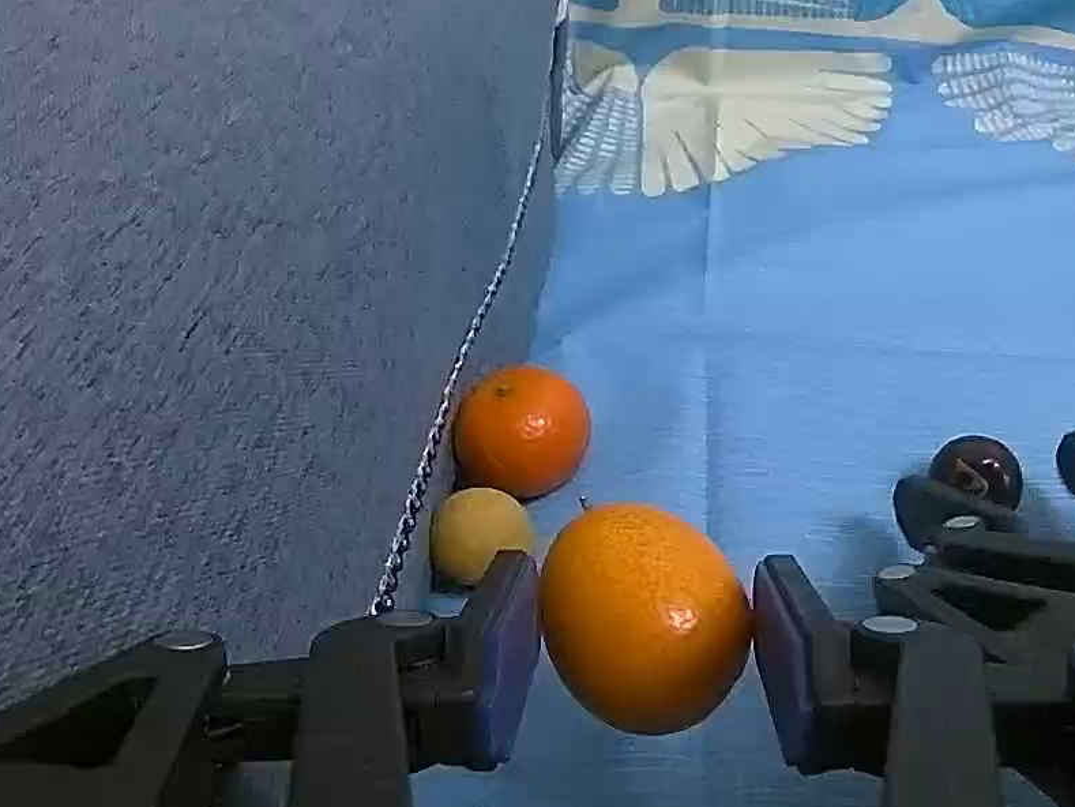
Query: What gripper opening do I need for the orange fruit @ (x=646, y=611) (meters)?
Result: Close to 0.034 m.
Query: whats closer to the camera the orange fruit @ (x=646, y=611) or the dark cherry
Result: Should be the orange fruit.
Query: How far from the dark cherry @ (x=970, y=464) is the blue cloth @ (x=48, y=291) (meters)?
Result: My estimate is 0.228 m.
